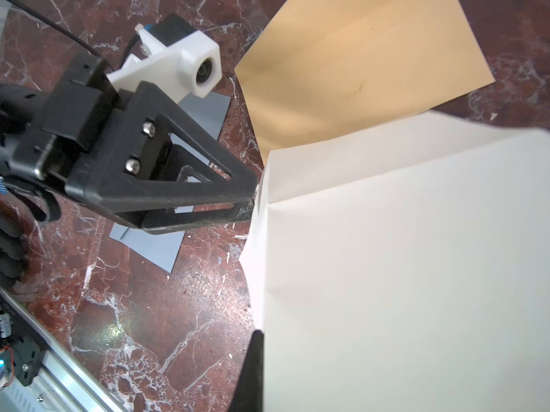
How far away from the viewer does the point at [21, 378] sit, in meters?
0.339 m
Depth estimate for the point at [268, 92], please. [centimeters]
27.0 cm
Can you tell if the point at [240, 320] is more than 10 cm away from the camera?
yes
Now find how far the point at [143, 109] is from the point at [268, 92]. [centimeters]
18.0 cm
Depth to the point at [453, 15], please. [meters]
0.227 m
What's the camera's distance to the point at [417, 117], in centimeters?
23.1 cm
